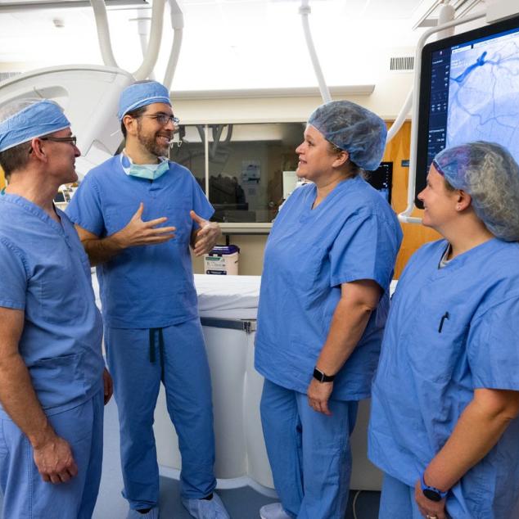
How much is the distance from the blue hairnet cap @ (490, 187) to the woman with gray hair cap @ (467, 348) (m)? 0.39 metres
